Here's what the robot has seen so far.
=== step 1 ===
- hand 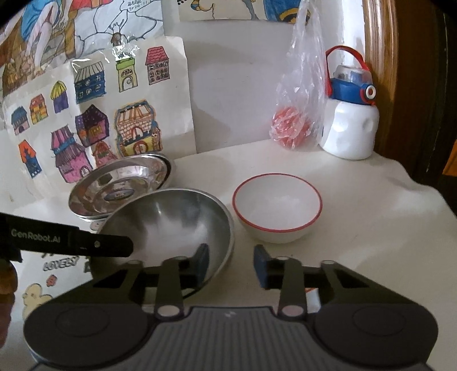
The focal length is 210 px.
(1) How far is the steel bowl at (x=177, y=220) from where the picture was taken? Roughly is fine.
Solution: That's 19 centimetres.
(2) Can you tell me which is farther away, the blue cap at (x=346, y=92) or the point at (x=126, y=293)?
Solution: That would be the blue cap at (x=346, y=92).
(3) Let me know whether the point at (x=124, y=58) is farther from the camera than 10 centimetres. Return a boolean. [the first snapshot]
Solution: True
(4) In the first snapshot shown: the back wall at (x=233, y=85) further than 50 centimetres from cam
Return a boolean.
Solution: False
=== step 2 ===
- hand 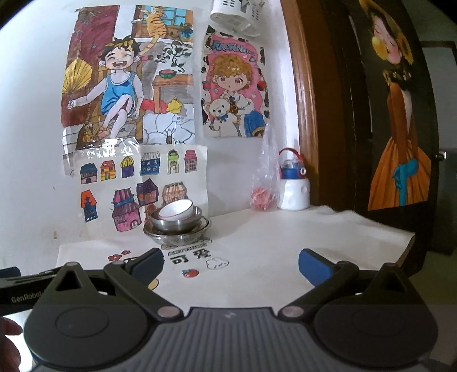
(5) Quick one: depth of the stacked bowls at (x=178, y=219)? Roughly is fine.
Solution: Looks like 47 centimetres.
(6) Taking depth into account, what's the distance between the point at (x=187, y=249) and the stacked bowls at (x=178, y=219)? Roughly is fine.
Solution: About 7 centimetres apart.
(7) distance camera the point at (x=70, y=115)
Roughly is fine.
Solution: Roughly 38 centimetres from the viewpoint.
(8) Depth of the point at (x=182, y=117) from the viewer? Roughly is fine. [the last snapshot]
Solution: 55 centimetres, roughly.
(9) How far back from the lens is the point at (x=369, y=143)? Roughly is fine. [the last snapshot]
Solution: It's about 77 centimetres away.
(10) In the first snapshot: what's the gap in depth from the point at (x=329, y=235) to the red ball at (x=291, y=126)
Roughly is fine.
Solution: Close to 12 centimetres.
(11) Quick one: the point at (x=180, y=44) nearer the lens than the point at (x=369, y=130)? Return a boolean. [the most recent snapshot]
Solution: True
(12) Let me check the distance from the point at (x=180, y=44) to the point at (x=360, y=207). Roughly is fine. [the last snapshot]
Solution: approx 95 centimetres
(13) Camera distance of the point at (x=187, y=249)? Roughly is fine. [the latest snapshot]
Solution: 44 centimetres from the camera.
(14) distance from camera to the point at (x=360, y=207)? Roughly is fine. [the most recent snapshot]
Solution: 83 centimetres or so.
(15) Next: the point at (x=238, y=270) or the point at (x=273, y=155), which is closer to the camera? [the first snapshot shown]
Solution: Pretty sure it's the point at (x=238, y=270).
